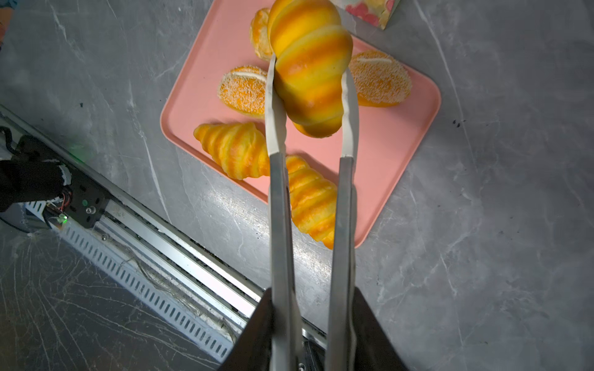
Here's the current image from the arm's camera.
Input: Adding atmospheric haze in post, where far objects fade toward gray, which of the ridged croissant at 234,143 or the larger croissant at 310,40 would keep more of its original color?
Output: the larger croissant
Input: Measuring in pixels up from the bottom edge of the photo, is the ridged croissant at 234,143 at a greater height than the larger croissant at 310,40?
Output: no
